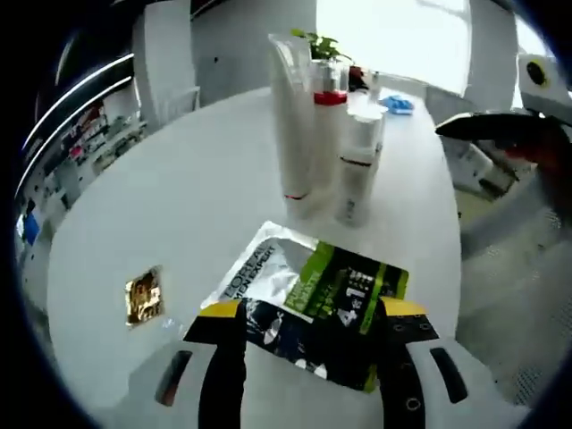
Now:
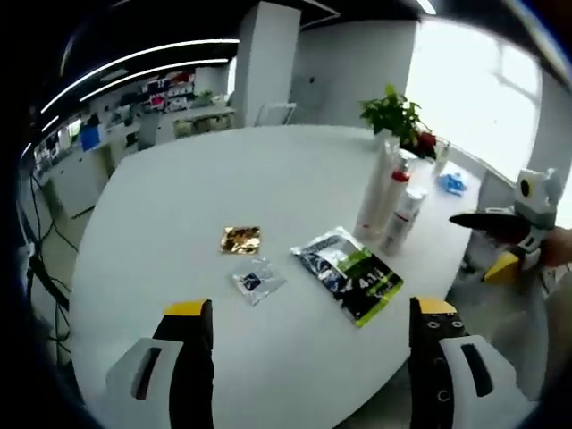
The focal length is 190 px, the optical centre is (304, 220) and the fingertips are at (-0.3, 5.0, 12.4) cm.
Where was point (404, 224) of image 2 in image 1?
[364, 172]
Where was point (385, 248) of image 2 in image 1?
[346, 217]
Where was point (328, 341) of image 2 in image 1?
out of view
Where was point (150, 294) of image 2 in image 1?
out of view
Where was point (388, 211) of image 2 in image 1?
[328, 158]
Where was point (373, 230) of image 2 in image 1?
[314, 195]
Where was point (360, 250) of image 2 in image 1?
[314, 249]
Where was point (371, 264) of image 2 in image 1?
[340, 267]
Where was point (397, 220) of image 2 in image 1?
[349, 168]
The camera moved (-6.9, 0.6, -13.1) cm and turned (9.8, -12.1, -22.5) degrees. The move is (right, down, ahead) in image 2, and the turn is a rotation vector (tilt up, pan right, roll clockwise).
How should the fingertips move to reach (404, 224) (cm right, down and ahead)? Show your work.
In image 1: (364, 172)
Lens distortion: too large to triangulate
Estimated depth ≈ 27.0 cm
Right of the camera ≈ 15.7 cm
Down from the camera ≈ 0.7 cm
Offset = (right, down, depth) - fingertips = (15.7, 0.7, 27.0) - (-0.3, 5.0, 12.4) = (16.0, -4.3, 14.6) cm
Is that point where the fingertips would close? no
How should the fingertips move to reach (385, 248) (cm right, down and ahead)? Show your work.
In image 1: (346, 217)
Lens distortion: small
Corrected for the turn = (346, 217) rotated by (-9.8, 12.1, 22.5) degrees = (382, 276)
Shift in y = 276 - 248 = 28 px
Pixels from centre = 276 - 220 = 56 px
Depth = (focal length · move down - pixels from centre · move ahead) / shift = (190 · 0.6 - 56 · (-13.1)) / 28 = (114 - (-733.6)) / 28 = 847.6 / 28 = 30.3 cm
Right of the camera ≈ 13.9 cm
Down from the camera ≈ 4.8 cm
Offset = (right, down, depth) - fingertips = (13.9, 4.8, 30.3) - (-0.3, 5.0, 12.4) = (14.2, -0.2, 17.9) cm
Is that point where the fingertips would close? no
